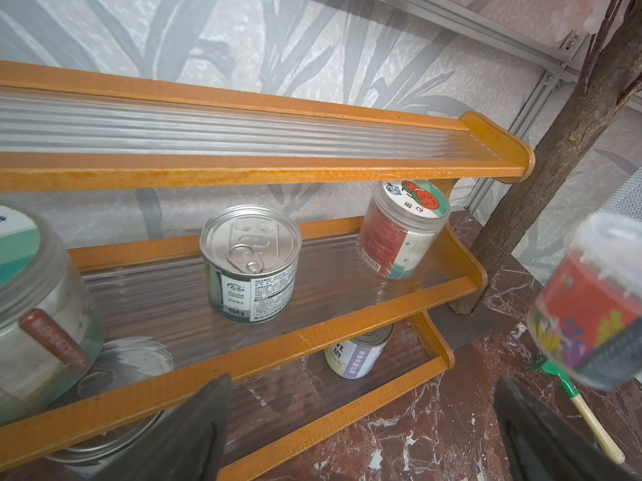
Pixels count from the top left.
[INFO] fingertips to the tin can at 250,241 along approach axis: 12.8 cm
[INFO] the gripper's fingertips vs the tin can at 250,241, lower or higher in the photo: lower
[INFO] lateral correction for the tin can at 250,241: left: 8.7 cm
